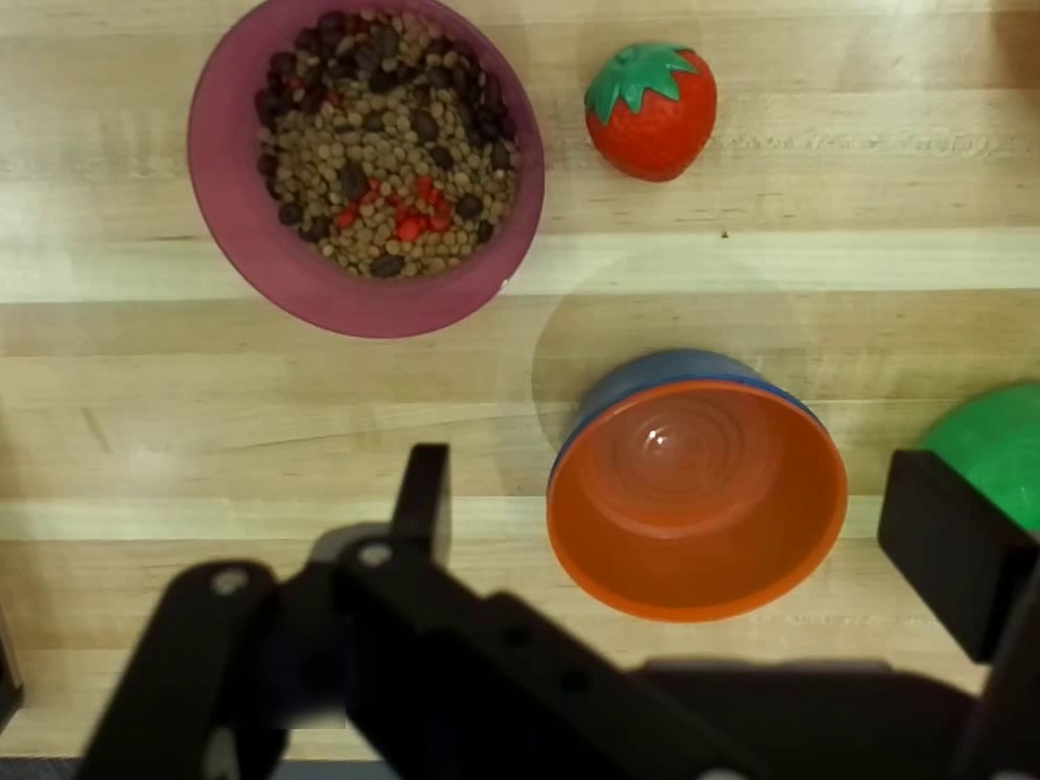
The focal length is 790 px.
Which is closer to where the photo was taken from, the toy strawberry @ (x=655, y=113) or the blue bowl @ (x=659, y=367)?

The toy strawberry.

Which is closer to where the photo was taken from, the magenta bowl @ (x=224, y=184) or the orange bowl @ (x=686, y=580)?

The magenta bowl.

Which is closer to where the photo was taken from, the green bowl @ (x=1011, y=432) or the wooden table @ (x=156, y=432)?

The green bowl.

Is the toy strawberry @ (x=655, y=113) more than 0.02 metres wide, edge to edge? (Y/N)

Y.

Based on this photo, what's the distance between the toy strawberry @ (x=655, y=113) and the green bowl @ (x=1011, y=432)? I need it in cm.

Approx. 20.0 centimetres.

